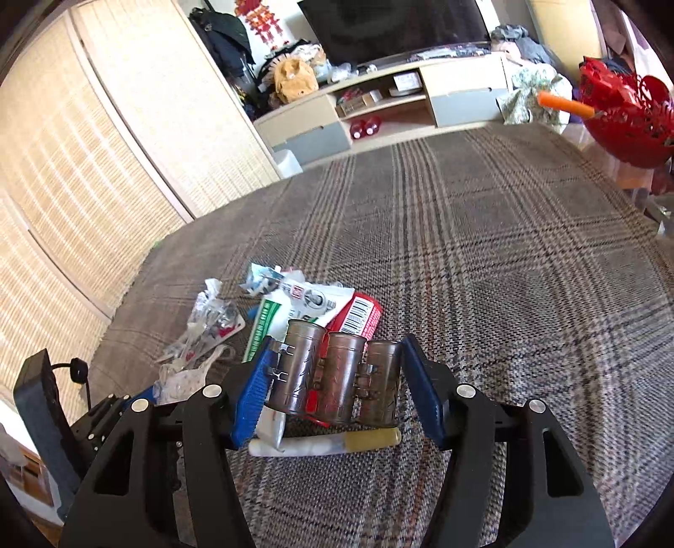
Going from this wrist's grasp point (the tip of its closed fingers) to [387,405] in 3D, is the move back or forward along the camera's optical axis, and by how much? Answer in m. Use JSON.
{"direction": "back", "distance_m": 0.036}

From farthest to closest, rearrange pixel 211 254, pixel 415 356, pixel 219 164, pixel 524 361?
pixel 219 164 → pixel 211 254 → pixel 524 361 → pixel 415 356

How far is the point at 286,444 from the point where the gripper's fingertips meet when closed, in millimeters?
75

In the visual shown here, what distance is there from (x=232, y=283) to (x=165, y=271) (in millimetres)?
267

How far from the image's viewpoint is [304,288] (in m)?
0.176

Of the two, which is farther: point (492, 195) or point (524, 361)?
point (492, 195)

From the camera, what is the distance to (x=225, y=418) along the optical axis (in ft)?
0.207

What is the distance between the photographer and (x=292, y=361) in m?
0.098

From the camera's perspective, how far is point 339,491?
0.114 metres

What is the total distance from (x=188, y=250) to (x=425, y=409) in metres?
0.518

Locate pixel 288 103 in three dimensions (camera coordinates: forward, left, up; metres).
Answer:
(1.190, 0.269, 0.969)

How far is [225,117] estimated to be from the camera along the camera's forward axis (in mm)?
799

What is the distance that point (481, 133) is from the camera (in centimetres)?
31.4

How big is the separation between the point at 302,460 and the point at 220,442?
0.111 m

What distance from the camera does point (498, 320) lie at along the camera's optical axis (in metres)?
0.145

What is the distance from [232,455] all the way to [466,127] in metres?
1.516

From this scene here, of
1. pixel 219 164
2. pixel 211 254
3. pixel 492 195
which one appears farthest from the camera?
pixel 219 164

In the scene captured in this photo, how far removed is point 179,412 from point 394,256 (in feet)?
0.648

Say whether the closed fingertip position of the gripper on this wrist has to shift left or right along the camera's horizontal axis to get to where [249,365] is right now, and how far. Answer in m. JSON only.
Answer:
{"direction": "left", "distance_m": 0.033}

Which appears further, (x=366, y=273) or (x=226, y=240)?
(x=226, y=240)

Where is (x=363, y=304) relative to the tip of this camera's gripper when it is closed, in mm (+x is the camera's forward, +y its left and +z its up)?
(42, -17, 19)

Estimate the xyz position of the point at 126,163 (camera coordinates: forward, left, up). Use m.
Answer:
(0.528, 0.629, 0.341)

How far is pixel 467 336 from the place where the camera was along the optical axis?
149mm

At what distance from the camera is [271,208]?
1.318ft

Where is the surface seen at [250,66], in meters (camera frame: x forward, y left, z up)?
(1.287, 0.601, 1.471)

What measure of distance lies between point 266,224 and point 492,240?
0.298 m

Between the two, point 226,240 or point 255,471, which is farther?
point 226,240
